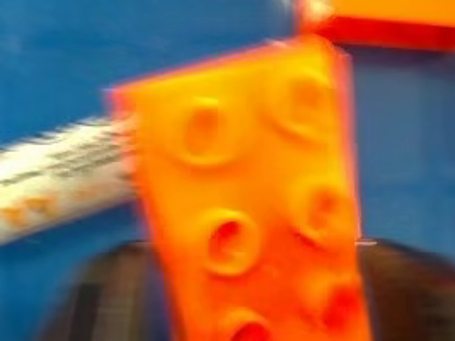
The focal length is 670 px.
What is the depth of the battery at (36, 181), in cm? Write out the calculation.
Real size ≈ 1.6 cm
Endpoints: (22, 140), (51, 226)
Size in the image = √((51 − 22)² + (226 − 140)²) = 91 px
Distance = focal length × real size ÷ size in the image = 670 × 1.6 ÷ 91 = 11.8 cm
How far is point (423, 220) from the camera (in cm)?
13.7
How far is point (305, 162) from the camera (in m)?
0.099
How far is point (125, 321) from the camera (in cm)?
7.8
